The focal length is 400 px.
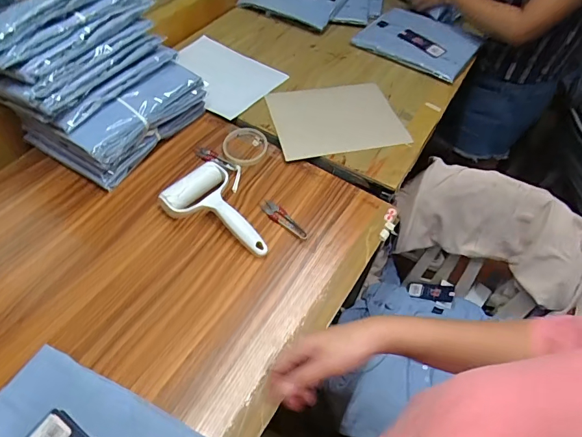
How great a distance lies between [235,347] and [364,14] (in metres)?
0.94

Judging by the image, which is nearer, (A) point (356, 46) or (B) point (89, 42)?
(B) point (89, 42)

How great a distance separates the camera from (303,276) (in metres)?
0.61

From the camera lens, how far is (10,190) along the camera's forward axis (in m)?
0.66

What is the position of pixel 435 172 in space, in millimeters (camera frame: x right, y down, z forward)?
(324, -104, 913)

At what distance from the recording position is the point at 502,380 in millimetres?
273

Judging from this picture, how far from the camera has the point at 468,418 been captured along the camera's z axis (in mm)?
259

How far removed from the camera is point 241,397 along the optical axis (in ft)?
1.65

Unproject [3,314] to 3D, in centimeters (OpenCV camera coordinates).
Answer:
(-40.4, 13.4, 55.8)

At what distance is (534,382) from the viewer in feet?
0.83

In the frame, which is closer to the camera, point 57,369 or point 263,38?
point 57,369

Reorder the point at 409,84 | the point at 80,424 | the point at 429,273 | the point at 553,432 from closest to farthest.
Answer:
the point at 553,432 → the point at 80,424 → the point at 409,84 → the point at 429,273

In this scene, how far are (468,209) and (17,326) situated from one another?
876 mm

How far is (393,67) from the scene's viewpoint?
94.6 centimetres

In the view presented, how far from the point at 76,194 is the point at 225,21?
0.59m

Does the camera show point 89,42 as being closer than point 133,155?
Yes

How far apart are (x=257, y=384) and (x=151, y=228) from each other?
29.9 centimetres

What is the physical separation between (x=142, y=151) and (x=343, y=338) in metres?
0.49

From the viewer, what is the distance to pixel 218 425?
0.48m

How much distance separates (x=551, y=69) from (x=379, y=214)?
0.68m

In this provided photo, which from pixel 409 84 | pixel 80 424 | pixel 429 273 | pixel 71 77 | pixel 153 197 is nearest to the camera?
pixel 80 424

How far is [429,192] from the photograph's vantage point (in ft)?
2.99

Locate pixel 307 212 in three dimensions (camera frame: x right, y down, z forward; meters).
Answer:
(0.028, -0.009, 0.690)
